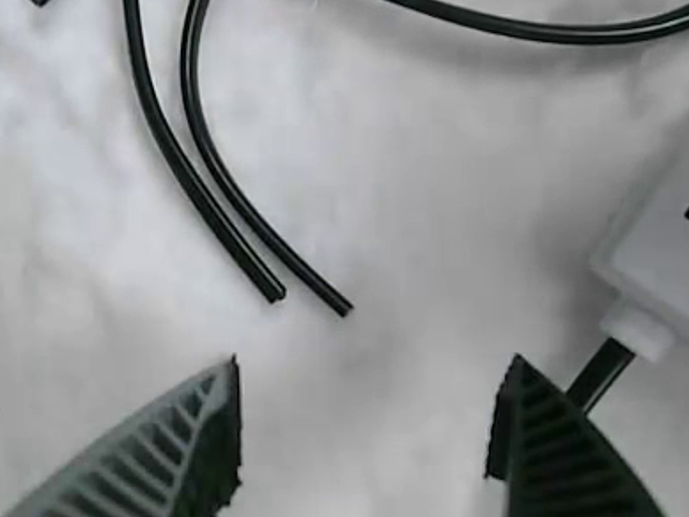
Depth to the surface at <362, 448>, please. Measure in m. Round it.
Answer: about 0.16 meters
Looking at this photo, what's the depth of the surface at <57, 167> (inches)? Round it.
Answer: about 7 inches
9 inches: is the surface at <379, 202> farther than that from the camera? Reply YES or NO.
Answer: NO
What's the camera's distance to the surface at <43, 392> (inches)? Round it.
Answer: about 7 inches
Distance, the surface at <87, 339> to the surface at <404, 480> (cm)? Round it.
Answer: about 7 centimeters
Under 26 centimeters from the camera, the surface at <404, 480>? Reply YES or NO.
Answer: YES
